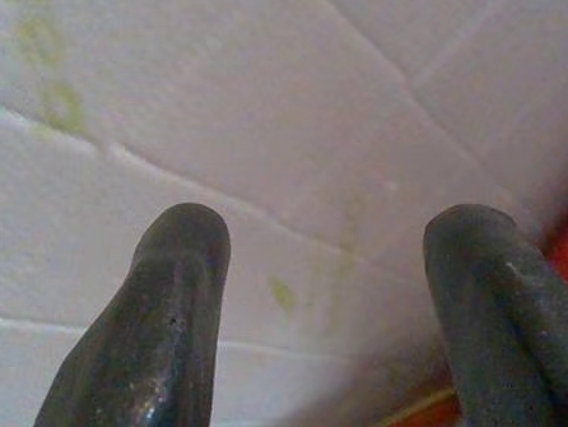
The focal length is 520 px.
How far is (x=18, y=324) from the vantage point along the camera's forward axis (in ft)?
0.900

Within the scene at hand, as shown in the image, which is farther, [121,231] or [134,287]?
[121,231]

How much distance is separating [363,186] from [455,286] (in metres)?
0.237

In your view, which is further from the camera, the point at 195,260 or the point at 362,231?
the point at 362,231

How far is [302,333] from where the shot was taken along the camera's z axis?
0.428m

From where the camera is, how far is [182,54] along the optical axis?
0.207 meters

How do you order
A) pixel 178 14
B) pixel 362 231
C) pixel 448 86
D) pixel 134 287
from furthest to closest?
pixel 362 231
pixel 448 86
pixel 178 14
pixel 134 287

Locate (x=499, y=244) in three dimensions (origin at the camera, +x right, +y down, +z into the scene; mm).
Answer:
(33, 5, 79)

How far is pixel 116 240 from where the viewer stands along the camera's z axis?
263 millimetres

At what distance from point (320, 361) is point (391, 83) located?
300mm

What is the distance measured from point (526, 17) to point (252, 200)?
0.181 meters

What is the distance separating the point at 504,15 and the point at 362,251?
0.181m

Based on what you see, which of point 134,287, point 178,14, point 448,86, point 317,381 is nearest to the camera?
point 134,287

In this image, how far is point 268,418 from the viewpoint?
53.2 cm

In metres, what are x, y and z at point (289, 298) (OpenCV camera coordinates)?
(0.004, 0.063, 0.379)

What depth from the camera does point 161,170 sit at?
0.243 m

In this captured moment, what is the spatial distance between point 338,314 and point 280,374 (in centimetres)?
8.5

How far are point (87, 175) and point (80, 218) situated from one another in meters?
0.026

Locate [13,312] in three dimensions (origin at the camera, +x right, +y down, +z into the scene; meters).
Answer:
(-0.139, 0.051, 0.267)

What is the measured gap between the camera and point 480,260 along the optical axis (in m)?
0.078

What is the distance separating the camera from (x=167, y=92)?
21.6 cm

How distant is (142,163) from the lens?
236 millimetres
